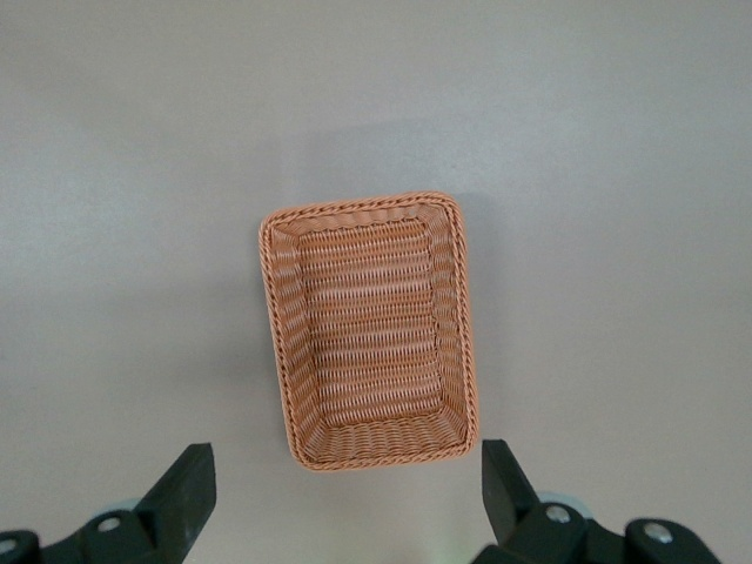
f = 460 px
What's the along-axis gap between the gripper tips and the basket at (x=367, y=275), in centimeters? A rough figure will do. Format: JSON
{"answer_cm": 44}
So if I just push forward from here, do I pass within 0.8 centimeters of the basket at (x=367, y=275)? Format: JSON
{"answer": false}
